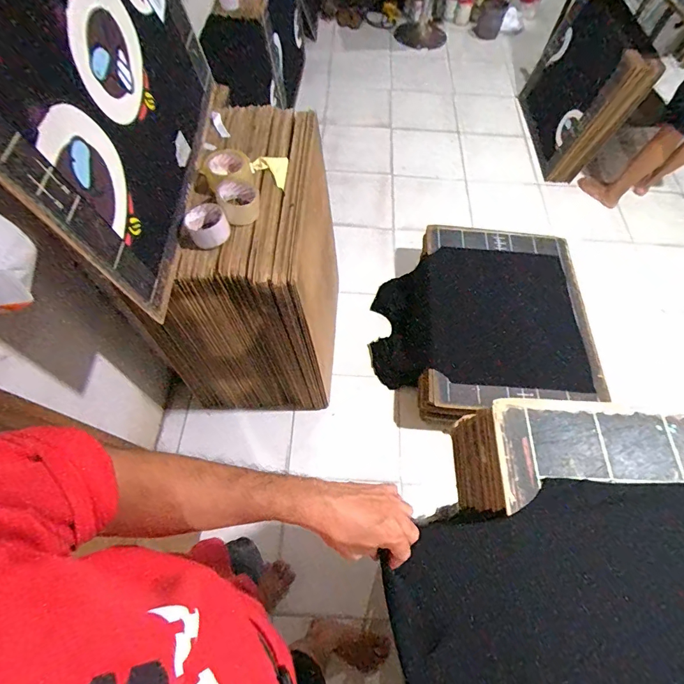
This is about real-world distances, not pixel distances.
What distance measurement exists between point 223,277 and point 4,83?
425mm

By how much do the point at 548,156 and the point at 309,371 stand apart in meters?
2.093

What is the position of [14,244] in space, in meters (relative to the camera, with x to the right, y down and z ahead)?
(-0.429, -0.128, 0.523)

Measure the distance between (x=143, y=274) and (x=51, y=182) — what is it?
218 mm

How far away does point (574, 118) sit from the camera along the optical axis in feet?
6.963

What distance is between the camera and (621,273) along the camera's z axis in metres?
1.986

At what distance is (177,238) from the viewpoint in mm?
847

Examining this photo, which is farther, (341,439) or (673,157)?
(673,157)

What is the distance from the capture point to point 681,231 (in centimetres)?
209.2

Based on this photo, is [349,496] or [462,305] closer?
[349,496]

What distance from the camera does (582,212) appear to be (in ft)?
6.991

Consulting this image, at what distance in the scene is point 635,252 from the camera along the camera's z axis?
2040 millimetres

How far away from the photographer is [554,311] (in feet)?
5.100

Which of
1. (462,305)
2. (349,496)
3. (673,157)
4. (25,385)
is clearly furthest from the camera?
(673,157)

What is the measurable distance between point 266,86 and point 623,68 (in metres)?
1.663

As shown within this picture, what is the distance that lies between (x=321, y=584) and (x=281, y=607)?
0.440ft

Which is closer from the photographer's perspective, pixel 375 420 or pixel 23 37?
pixel 23 37

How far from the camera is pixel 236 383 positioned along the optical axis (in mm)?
1341

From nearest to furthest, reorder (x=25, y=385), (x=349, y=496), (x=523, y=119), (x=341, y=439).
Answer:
(x=349, y=496) < (x=25, y=385) < (x=341, y=439) < (x=523, y=119)

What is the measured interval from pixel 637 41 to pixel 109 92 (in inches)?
103.05

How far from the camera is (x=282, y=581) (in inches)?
49.13

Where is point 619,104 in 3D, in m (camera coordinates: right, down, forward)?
(1.279, -1.097, 1.843)

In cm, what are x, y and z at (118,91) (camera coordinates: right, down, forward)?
(-38.0, -42.7, 68.1)
